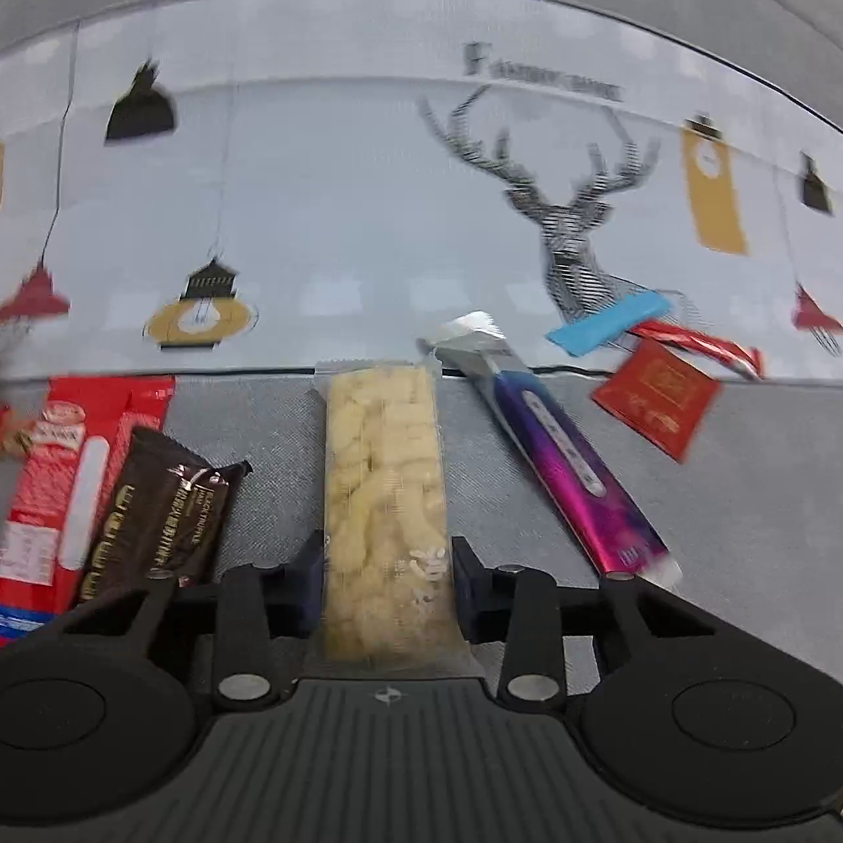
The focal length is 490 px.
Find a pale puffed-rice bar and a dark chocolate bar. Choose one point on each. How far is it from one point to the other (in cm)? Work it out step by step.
Pale puffed-rice bar: pixel (385, 463), depth ≈ 14.1 cm
Dark chocolate bar: pixel (158, 509), depth ≈ 15.8 cm
Gap in the image plane ≈ 8.2 cm
Depth gap = 15.8 - 14.1 = 1.7 cm
Straight-line distance = √(gap in the image plane² + depth gap²) = √(8.2² + 1.7²) = 8.4 cm
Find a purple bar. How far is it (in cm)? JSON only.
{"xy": [565, 469], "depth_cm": 18.5}
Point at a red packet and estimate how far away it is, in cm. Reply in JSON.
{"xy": [66, 476], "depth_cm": 16.5}
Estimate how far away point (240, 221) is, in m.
0.281
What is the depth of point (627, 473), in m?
0.196
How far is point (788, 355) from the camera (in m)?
0.268
